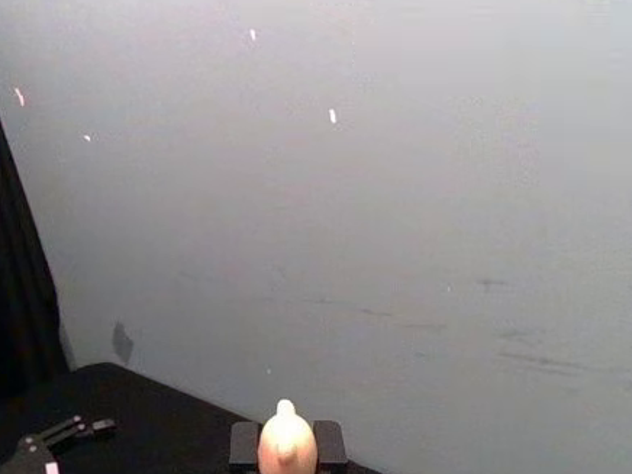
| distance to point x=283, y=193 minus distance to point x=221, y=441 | -0.09 metres |
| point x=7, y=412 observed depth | 0.79 metres |
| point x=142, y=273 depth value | 0.78 metres |
